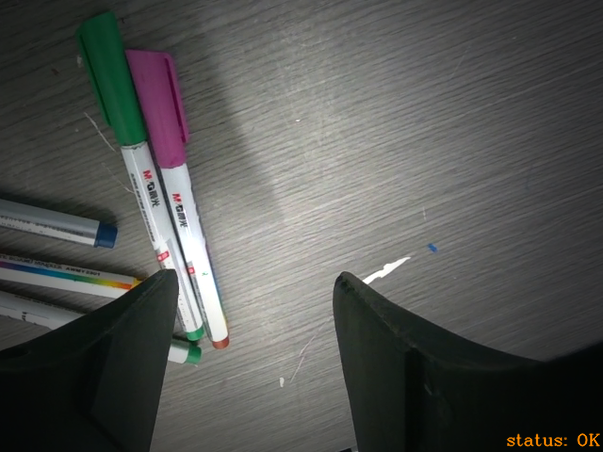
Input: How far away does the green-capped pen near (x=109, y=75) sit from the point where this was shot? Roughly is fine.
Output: 13 cm
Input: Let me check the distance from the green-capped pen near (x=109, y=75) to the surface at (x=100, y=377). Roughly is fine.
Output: 10 cm
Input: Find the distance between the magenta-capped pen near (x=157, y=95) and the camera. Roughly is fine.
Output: 14 cm
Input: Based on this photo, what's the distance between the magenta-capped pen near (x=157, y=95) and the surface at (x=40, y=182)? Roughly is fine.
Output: 6 cm
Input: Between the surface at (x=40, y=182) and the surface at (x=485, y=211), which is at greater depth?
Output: the surface at (x=485, y=211)
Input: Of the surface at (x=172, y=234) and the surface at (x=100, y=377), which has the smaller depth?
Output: the surface at (x=100, y=377)
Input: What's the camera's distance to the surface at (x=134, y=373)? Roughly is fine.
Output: 10 cm
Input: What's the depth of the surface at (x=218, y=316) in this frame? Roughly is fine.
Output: 19 cm
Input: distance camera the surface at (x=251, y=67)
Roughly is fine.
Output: 15 cm
